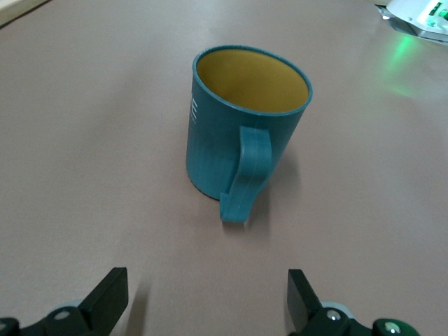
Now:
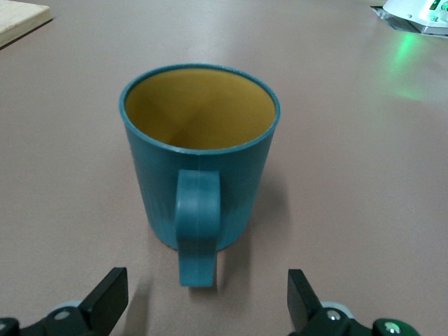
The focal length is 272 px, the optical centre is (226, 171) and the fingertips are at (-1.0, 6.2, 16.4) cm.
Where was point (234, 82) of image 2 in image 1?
[273, 65]
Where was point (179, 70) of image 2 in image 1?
[230, 50]
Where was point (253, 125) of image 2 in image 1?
[283, 101]
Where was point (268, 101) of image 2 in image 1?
[300, 82]
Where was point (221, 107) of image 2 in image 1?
[257, 84]
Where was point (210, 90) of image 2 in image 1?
[251, 69]
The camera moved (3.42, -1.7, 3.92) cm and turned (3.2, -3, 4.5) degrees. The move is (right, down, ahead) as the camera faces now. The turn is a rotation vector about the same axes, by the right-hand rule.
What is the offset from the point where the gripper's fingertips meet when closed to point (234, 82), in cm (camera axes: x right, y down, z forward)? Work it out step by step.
In image 1: (273, 65)
Lens distortion: small
Without the rotation = (273, 65) rotated by (-3.2, 3, -4.5) degrees = (279, 77)
Disparity in x = 279 - 234 = 45 px
Pixels from centre = 279 - 226 = 53 px
Depth = (focal length * move right - pixels from centre * move ahead) / disparity = (272 * 3.42 - 53 * 3.92) / 45 = (930.24 - 207.76) / 45 = 722.48 / 45 = 16.1 cm
Right of the camera = (x - centre x) * depth / focal length = (234 - 226) * 16.1 / 272 = 0.5 cm
Down from the camera = (y - centre y) * depth / focal length = (82 - 171) * 16.1 / 272 = -5.3 cm
Offset = (right, down, depth) - fingertips = (0.5, -5.3, 16.1) - (-1.0, 6.2, 16.4) = (1.5, -11.5, -0.3) cm
Is that point where the fingertips would close? no
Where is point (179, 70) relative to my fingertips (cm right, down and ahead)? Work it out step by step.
In image 1: (230, 50)
Lens distortion: small
Without the rotation = (230, 50) rotated by (-3.2, 3, -4.5) degrees = (235, 67)
Disparity in x = 235 - 179 = 56 px
Pixels from centre = 235 - 226 = 9 px
Depth = (focal length * move right - pixels from centre * move ahead) / disparity = (272 * 3.42 - 9 * 3.92) / 56 = (930.24 - 35.28) / 56 = 894.96 / 56 = 16.0 cm
Right of the camera = (x - centre x) * depth / focal length = (179 - 226) * 16.0 / 272 = -2.8 cm
Down from the camera = (y - centre y) * depth / focal length = (70 - 171) * 16.0 / 272 = -5.9 cm
Offset = (right, down, depth) - fingertips = (-2.8, -5.9, 16.0) - (-1.0, 6.2, 16.4) = (-1.8, -12.1, -0.4) cm
Is that point where the fingertips would close? no
